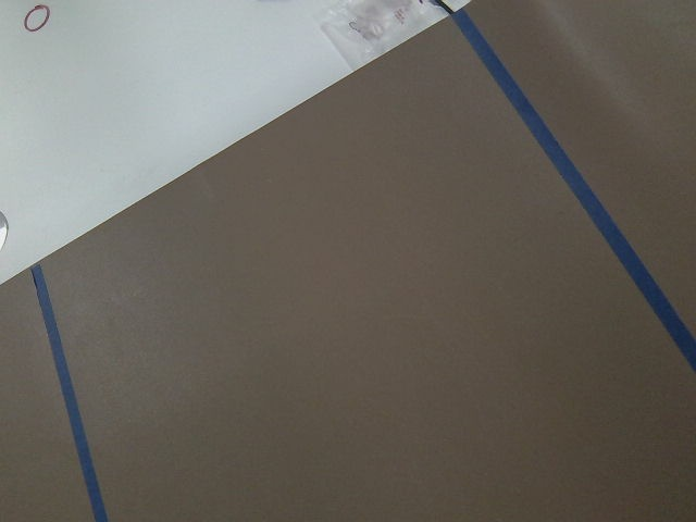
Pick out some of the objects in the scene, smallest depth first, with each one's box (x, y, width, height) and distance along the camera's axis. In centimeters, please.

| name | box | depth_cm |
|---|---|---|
| blue tape strip | [452, 9, 244, 362] | 30.2 |
| clear plastic bag | [320, 0, 126, 70] | 50.6 |

